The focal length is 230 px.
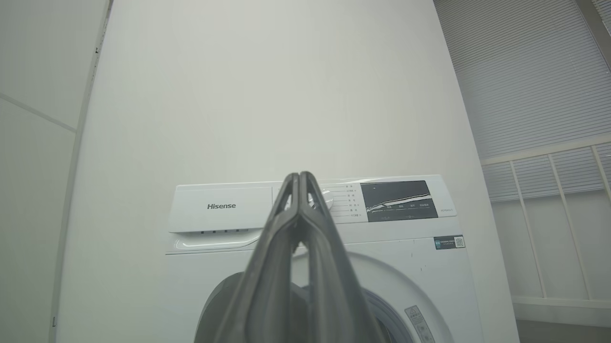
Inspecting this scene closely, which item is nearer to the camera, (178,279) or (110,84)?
(178,279)

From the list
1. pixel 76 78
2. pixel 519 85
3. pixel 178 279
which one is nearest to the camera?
pixel 178 279

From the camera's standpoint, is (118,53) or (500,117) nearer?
(118,53)

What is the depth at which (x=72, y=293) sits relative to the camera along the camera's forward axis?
2.852ft

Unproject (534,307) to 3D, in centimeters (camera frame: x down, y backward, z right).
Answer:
(91.6, -138.7, 146.8)

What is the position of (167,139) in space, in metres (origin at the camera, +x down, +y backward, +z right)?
(-0.115, -1.081, -0.631)

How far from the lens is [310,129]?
116.9 cm

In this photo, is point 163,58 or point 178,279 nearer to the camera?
point 178,279

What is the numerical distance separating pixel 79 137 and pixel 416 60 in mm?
1798

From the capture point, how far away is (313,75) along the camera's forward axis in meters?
1.254

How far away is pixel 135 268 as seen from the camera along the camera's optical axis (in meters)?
0.913

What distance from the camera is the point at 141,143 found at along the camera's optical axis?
1.061 metres

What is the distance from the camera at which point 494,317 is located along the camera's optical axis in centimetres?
99.5

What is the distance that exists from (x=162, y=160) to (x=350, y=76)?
1033mm

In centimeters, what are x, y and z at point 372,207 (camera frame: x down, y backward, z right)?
(9.1, -49.5, 14.6)

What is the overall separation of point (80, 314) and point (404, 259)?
1.202 m

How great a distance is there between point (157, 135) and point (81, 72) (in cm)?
47.7

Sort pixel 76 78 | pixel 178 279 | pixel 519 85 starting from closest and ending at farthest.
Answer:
pixel 178 279 < pixel 76 78 < pixel 519 85

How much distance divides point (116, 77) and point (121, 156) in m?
0.436

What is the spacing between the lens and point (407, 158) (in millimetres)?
1181

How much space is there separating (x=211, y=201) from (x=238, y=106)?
78.8cm

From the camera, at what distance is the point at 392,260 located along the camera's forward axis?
45.9 cm

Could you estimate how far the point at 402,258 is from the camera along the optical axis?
0.462m
